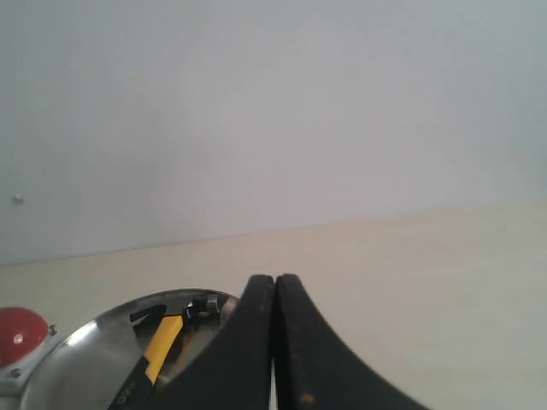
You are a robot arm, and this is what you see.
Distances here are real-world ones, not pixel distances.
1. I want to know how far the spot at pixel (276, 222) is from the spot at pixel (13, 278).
about 46.5 cm
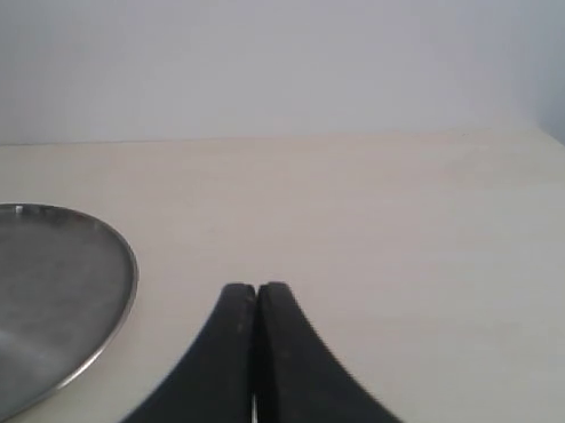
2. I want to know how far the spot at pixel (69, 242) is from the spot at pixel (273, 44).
about 34.2 cm
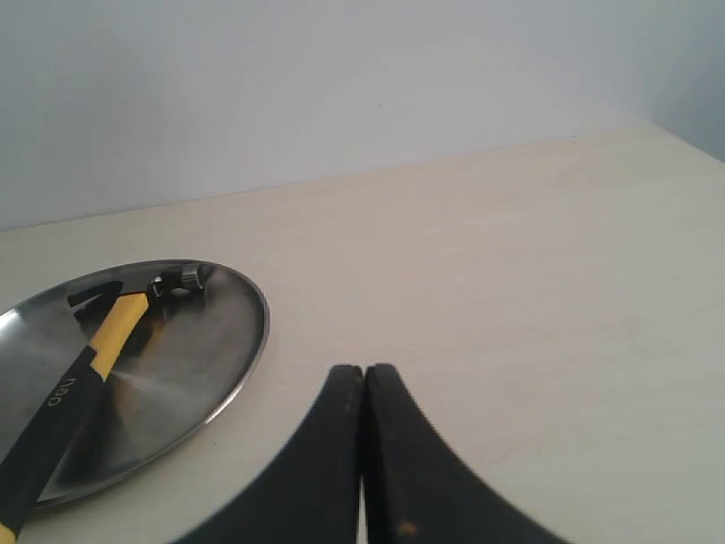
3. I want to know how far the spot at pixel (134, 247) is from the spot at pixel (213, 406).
about 30.3 cm
